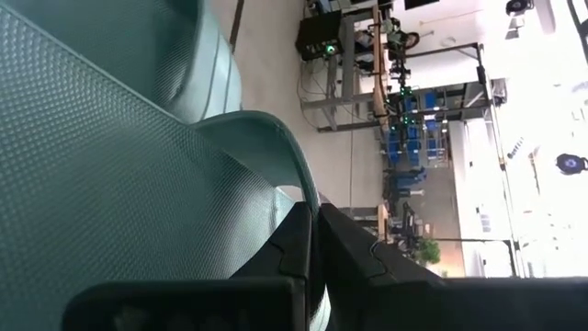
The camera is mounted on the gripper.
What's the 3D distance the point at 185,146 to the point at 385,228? approximately 105.7 in
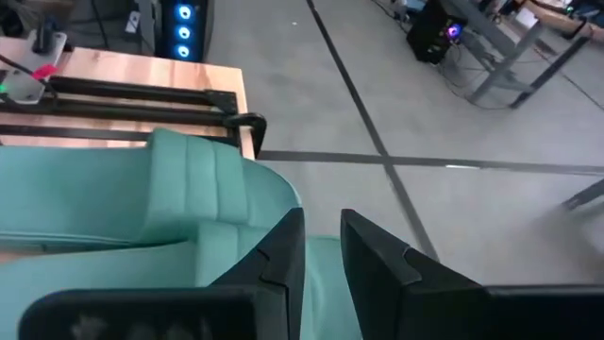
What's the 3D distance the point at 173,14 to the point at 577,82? approximately 190.3 in
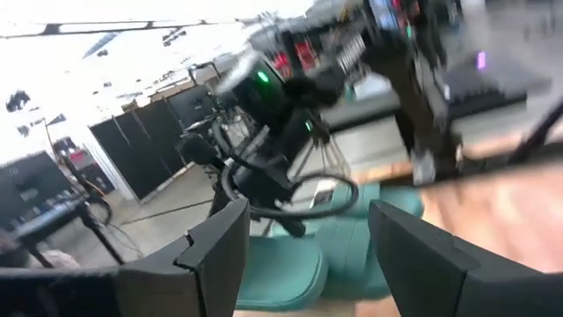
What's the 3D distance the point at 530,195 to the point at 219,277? approximately 26.3 in
